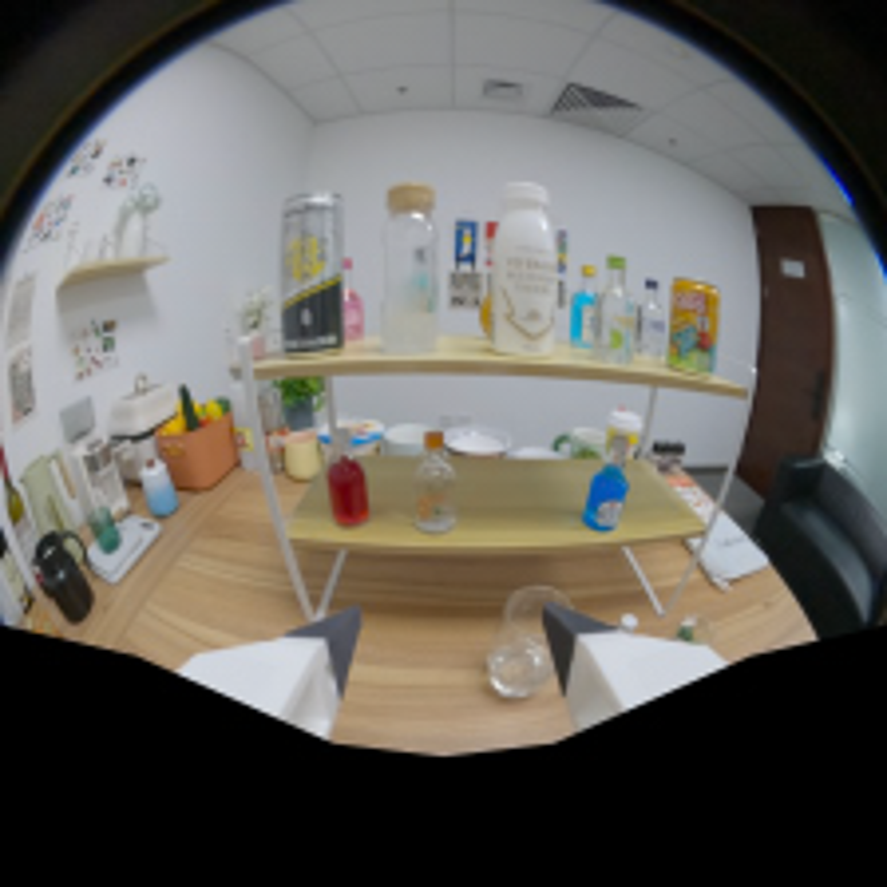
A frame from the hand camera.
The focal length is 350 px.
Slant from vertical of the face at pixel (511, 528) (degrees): 89
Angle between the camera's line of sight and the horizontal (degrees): 23
